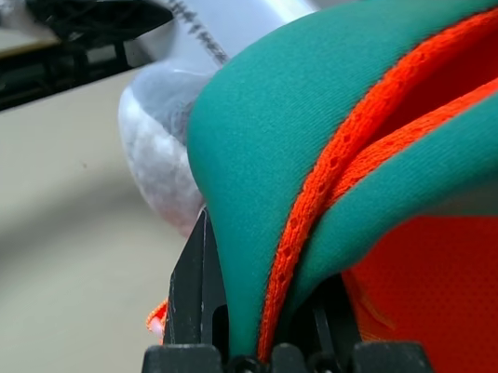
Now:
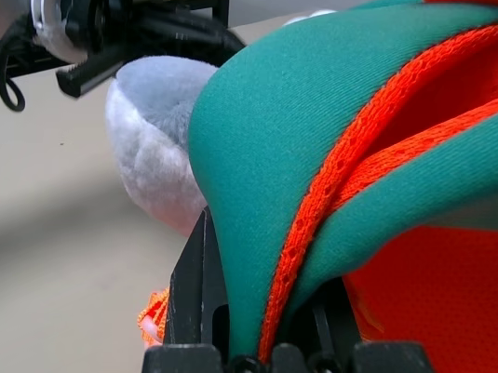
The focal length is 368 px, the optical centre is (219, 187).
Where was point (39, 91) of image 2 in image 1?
[51, 112]
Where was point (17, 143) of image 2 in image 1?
[30, 163]
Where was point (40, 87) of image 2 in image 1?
[52, 108]
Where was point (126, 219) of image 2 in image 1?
[136, 230]
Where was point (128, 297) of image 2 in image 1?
[140, 306]
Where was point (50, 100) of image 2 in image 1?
[61, 120]
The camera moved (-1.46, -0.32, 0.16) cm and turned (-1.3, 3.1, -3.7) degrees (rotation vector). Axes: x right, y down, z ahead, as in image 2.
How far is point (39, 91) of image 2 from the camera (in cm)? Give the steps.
Same point in image 1: (51, 112)
Lens distortion: small
Corrected for the turn = (51, 112) rotated by (1.3, -3.1, 3.7) degrees = (31, 89)
Shift in x = 31 − 39 = -8 px, too small to triangulate
Depth ≈ 61.4 cm
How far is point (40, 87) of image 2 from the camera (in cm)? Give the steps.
Same point in image 1: (52, 108)
Lens distortion: small
Corrected for the turn = (52, 108) rotated by (1.3, -3.1, 3.7) degrees = (32, 85)
Shift in x = 32 − 40 = -8 px, too small to triangulate
Depth ≈ 62.8 cm
